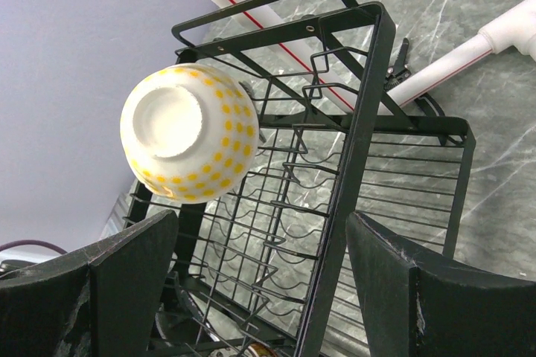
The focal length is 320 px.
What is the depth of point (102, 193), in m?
0.82
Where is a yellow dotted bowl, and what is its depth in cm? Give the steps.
Pixel: (190, 128)
Edge pixels: (168, 68), (212, 198)
Span in the image = √((212 − 168)² + (198 − 68)²) = 137 px
True span ≈ 10.7 cm
Distance = focal length × true span ÷ span in the image = 320 × 10.7 ÷ 137 = 25.0 cm
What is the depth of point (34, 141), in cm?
68.0
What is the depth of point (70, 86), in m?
0.68
